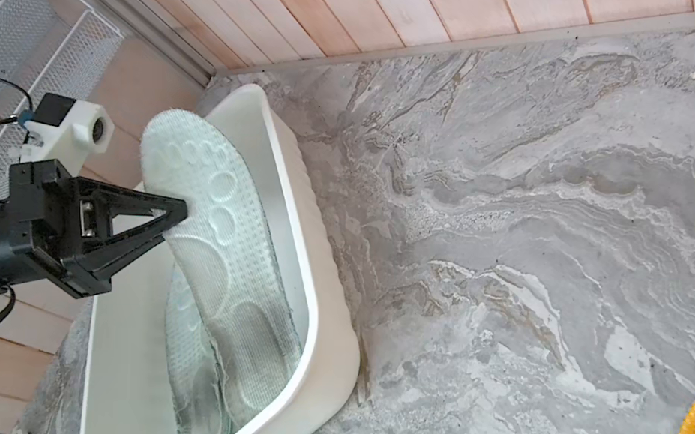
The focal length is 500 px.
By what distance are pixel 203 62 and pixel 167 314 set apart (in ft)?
1.468

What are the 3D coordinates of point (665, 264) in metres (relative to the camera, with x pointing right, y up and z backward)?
(0.183, -0.026, -0.264)

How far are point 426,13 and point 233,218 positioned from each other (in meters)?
0.269

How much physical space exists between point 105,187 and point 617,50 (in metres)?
0.393

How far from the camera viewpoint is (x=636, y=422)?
0.239 meters

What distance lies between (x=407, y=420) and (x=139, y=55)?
69.8 cm

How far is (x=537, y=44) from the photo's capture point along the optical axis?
0.410 meters

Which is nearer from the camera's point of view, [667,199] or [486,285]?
[667,199]

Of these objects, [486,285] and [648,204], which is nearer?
[648,204]

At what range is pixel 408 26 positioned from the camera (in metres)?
0.536

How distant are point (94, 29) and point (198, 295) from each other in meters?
0.451

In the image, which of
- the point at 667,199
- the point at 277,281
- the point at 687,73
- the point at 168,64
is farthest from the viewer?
the point at 168,64

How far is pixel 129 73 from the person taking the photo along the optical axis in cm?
82.0

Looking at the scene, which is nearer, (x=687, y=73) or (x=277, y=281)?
(x=687, y=73)

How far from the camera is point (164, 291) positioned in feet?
1.883

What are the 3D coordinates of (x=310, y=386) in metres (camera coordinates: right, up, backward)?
(-0.022, -0.101, -0.323)

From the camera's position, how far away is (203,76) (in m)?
0.866

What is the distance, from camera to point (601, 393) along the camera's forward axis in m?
0.257

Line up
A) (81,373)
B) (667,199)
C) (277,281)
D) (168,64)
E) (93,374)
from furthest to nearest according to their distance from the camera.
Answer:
1. (168,64)
2. (81,373)
3. (93,374)
4. (277,281)
5. (667,199)

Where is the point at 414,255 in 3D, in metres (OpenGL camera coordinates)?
(0.055, -0.029, -0.392)

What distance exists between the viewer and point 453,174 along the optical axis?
15.96 inches

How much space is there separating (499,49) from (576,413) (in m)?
0.298

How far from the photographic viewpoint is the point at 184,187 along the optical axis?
1.390ft
